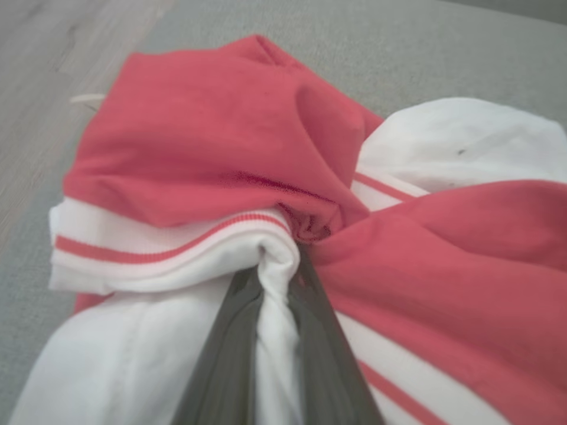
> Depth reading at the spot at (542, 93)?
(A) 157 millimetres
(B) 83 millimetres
(A) 157 millimetres
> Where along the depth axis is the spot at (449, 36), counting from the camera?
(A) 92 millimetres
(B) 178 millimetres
(B) 178 millimetres
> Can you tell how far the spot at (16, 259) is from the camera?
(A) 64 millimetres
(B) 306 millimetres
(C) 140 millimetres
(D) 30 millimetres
(C) 140 millimetres
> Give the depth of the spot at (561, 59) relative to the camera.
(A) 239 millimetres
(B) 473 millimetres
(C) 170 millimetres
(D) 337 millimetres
(C) 170 millimetres
